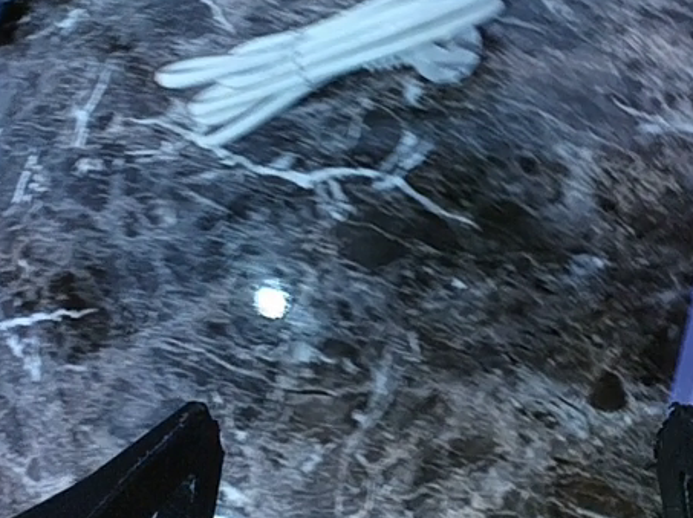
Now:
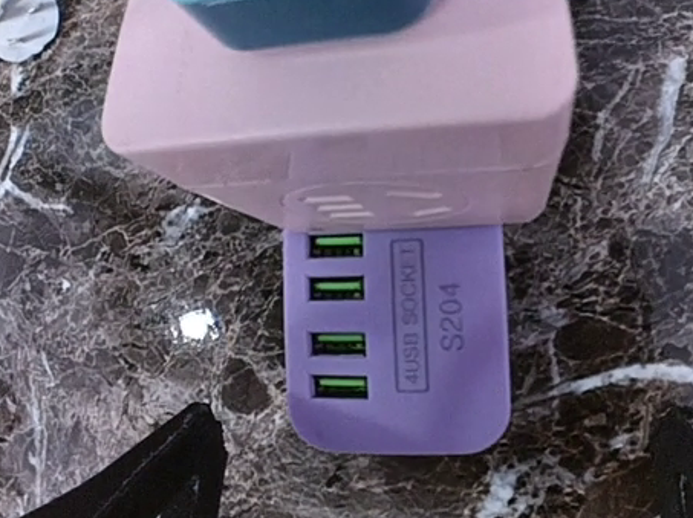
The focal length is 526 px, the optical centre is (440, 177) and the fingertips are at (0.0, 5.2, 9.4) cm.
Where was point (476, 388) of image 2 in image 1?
out of view
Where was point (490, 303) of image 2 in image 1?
out of view
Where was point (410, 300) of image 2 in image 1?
out of view
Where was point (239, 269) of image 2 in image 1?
[628, 311]
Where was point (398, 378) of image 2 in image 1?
out of view
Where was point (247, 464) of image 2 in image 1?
[591, 447]
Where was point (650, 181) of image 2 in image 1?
out of view
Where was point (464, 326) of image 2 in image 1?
out of view
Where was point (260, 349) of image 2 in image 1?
[629, 368]
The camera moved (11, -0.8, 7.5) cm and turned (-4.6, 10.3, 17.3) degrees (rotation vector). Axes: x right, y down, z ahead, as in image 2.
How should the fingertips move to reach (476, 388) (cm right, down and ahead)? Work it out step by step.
Same point in image 1: out of view, so can't triangulate
Depth ~ 10.3 cm
Right of the camera ~ 0.8 cm
Down from the camera ~ 4.4 cm
Offset = (right, down, depth) - fingertips = (0.8, 4.4, 10.3) - (0.0, 5.2, 9.4) = (0.8, -0.8, 0.9) cm
If I closed now, would that point be between the fingertips? maybe
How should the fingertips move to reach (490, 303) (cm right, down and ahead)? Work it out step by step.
Same point in image 1: out of view, so can't triangulate
Depth ~ 10.7 cm
Right of the camera = (x - centre x) * depth / focal length = (490 - 440) * 10.7 / 526 = 1.0 cm
Down from the camera = (y - centre y) * depth / focal length = (303 - 177) * 10.7 / 526 = 2.6 cm
Offset = (right, down, depth) - fingertips = (1.0, 2.6, 10.7) - (0.0, 5.2, 9.4) = (1.0, -2.6, 1.3) cm
If I closed now, would that point be between the fingertips? no
